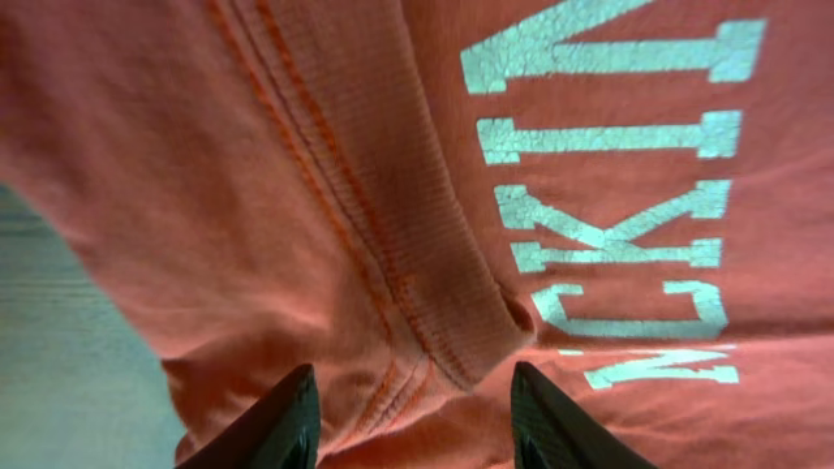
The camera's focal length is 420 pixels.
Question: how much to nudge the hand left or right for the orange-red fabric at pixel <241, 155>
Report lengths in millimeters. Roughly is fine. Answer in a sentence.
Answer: Laterally, the orange-red fabric at pixel <241, 155> lies away from the gripper tips by 29 millimeters to the left.

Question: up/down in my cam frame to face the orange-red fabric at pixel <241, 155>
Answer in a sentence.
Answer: The gripper, to aim squarely at the orange-red fabric at pixel <241, 155>, must move in the image up.

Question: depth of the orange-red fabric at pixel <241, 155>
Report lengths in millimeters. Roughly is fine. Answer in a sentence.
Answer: In camera coordinates, the orange-red fabric at pixel <241, 155> has a depth of 72 millimeters.

